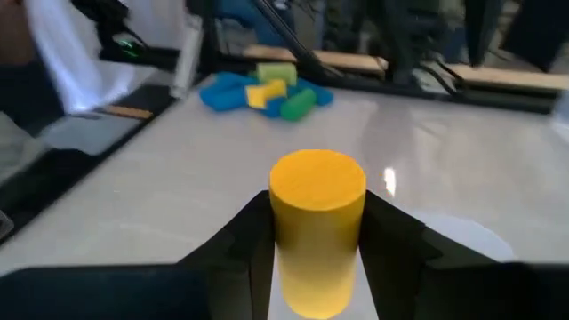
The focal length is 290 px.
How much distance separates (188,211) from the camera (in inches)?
11.78

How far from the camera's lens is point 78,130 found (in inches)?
16.69

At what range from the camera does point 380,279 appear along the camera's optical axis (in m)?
0.081

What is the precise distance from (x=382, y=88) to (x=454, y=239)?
0.361 m

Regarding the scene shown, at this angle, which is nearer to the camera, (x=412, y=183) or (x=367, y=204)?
(x=367, y=204)

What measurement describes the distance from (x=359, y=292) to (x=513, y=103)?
0.419m

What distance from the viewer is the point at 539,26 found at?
9.167ft

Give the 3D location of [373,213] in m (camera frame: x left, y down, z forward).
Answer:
(-0.026, 0.016, 0.084)

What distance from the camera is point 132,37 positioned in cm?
61.1

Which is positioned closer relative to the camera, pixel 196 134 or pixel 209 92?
pixel 196 134

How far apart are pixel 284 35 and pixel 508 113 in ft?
1.268

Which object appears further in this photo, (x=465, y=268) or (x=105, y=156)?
(x=105, y=156)

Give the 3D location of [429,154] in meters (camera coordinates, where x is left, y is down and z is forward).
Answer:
(-0.188, -0.007, 0.370)

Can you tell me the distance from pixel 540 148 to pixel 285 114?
34.3cm

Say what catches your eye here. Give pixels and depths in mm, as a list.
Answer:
- yellow cylinder block (318, 227): 80 mm

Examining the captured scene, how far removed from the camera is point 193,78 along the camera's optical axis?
556 mm

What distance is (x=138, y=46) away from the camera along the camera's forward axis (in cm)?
61.8

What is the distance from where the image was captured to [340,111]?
0.456 m
